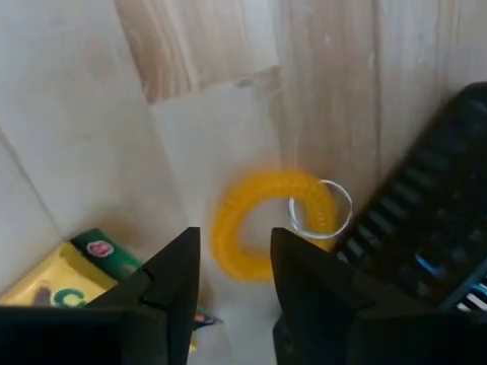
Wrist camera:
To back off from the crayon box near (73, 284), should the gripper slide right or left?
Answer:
right
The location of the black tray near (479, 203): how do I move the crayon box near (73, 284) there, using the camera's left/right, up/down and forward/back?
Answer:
122 mm to the right, then 29 mm up, then 21 mm back
